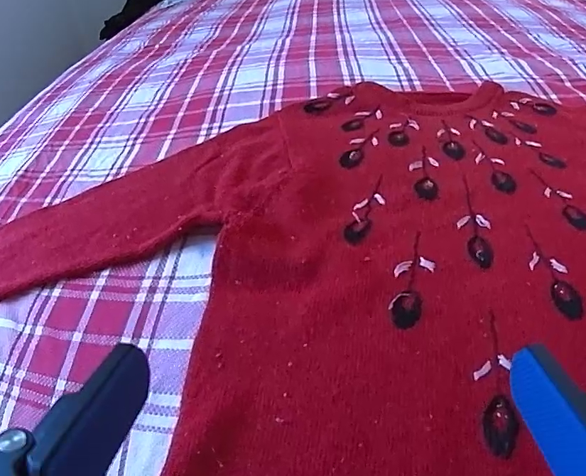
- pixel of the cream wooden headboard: not in frame
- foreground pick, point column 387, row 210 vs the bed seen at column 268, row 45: point column 387, row 210
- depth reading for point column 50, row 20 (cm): 152
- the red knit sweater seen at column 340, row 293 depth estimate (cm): 25
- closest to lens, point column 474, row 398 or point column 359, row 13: point column 474, row 398
